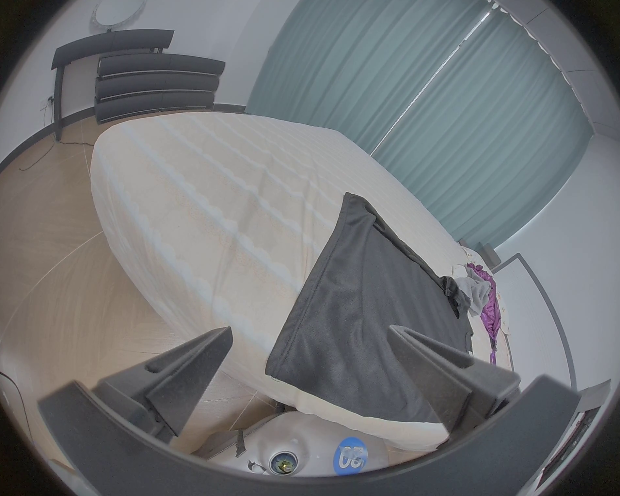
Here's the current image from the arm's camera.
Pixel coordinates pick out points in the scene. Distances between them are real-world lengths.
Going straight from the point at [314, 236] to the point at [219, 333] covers 21.5 cm.
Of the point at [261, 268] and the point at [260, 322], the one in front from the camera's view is the point at [260, 322].
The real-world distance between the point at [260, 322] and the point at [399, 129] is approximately 179.8 cm.
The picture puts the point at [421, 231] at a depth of 67.0 cm.
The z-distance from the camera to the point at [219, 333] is 8.0 cm.
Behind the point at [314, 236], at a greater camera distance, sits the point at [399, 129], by 96.0 cm.
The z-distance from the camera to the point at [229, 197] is 22.7 cm.
